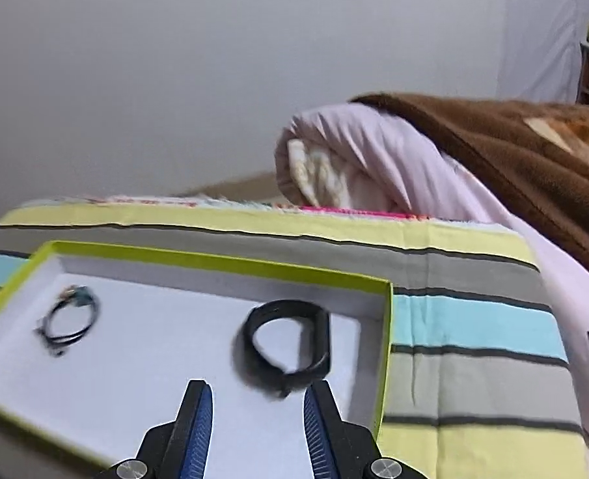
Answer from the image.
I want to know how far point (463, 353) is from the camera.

23.5 cm

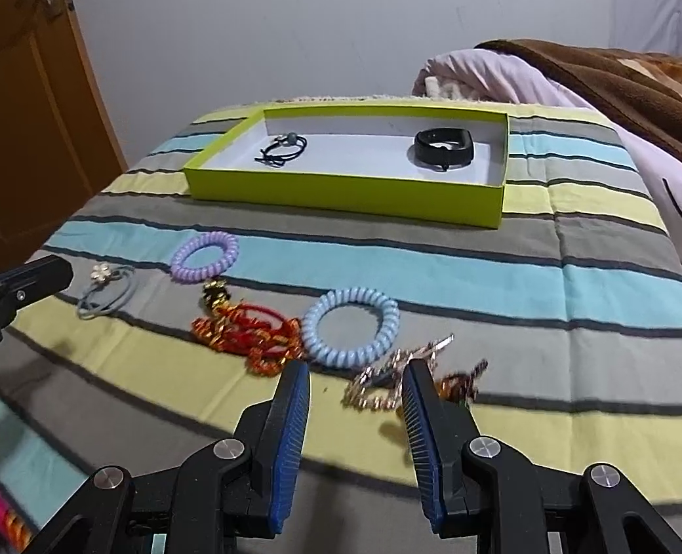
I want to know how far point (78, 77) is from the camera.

82.6 cm

